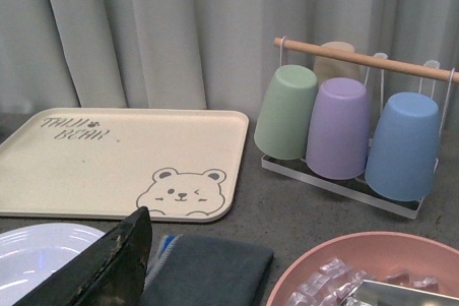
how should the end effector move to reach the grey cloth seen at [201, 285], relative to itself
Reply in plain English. Roughly 82 millimeters to the left, 265 millimeters down and 191 millimeters forward.
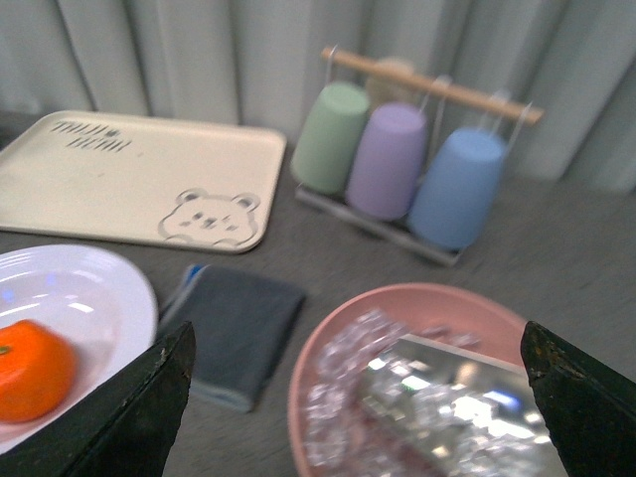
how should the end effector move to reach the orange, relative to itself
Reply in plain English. Roughly 219 millimeters to the left, 154 millimeters down and 134 millimeters forward.
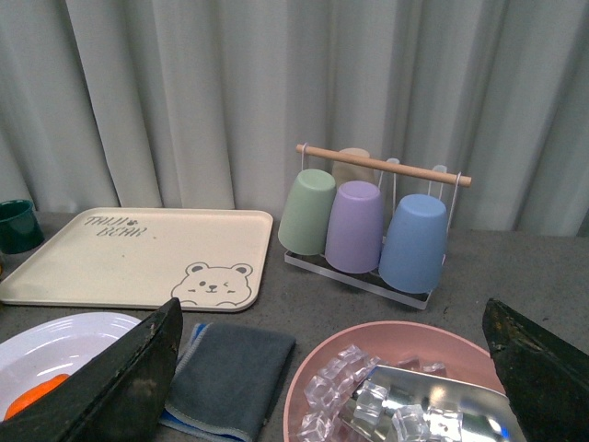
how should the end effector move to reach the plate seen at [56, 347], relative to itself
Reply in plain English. Roughly 285 millimeters to the left, 264 millimeters down and 217 millimeters forward.
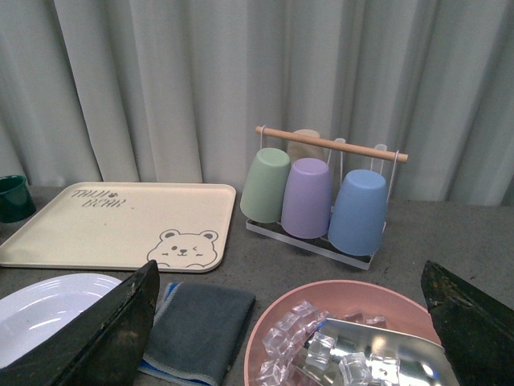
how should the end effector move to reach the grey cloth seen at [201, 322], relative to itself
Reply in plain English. Roughly 79 millimeters to the left, 265 millimeters down and 191 millimeters forward.
